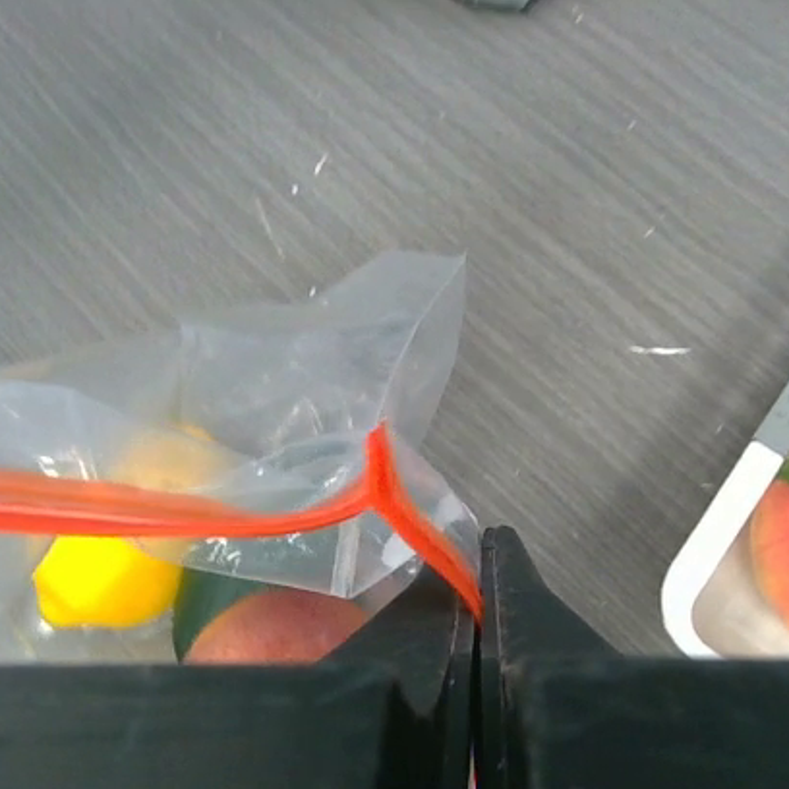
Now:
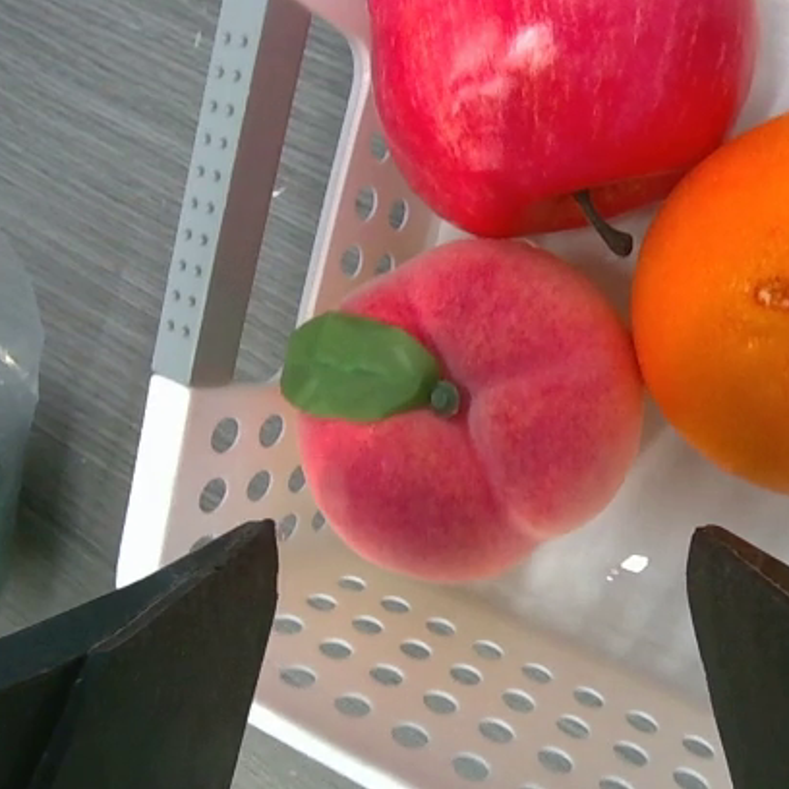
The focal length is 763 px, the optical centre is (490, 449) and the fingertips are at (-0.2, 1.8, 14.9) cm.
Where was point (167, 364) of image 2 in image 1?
[770, 438]
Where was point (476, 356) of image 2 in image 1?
out of view
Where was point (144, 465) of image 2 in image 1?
[726, 496]
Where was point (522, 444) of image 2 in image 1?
out of view
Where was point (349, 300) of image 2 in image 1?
out of view
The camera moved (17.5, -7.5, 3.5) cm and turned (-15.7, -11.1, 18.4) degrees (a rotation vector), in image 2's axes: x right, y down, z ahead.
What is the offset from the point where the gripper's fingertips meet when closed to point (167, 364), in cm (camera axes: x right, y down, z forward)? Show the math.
Match in image 1: (770, 438)
Lens distortion: small
Corrected for the turn = (770, 438) rotated by (15.7, 11.1, -18.4) degrees = (918, 82)
Disparity in x = 918 − 167 = 751 px
Pixels from centre = 918 − 490 = 428 px
Depth = (focal length × move right − pixels from centre × move ahead) / disparity = (763 × 17.5 − 428 × 3.5) / 751 = (13352.5 − 1498) / 751 = 11854.5 / 751 = 15.8 cm
Right of the camera = (x − centre x) × depth / focal length = (167 − 490) × 15.8 / 763 = -6.7 cm
Down from the camera = (y − centre y) × depth / focal length = (364 − 449) × 15.8 / 763 = -1.8 cm
From the fingertips = (right, down, depth) − fingertips = (-6.7, -1.8, 15.8) − (-0.2, 1.8, 14.9) = (-6.5, -3.6, 0.9) cm
Between the fingers? no
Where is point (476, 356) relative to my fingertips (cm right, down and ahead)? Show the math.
Match in image 1: out of view, so can't triangulate
Estimated depth ≈ 15.5 cm
Right of the camera = (x − centre x) × depth / focal length = (476 − 490) × 15.5 / 763 = -0.3 cm
Down from the camera = (y − centre y) × depth / focal length = (356 − 449) × 15.5 / 763 = -1.9 cm
From the fingertips = (right, down, depth) − fingertips = (-0.3, -1.9, 15.5) − (-0.2, 1.8, 14.9) = (-0.1, -3.7, 0.6) cm
Between the fingers? no
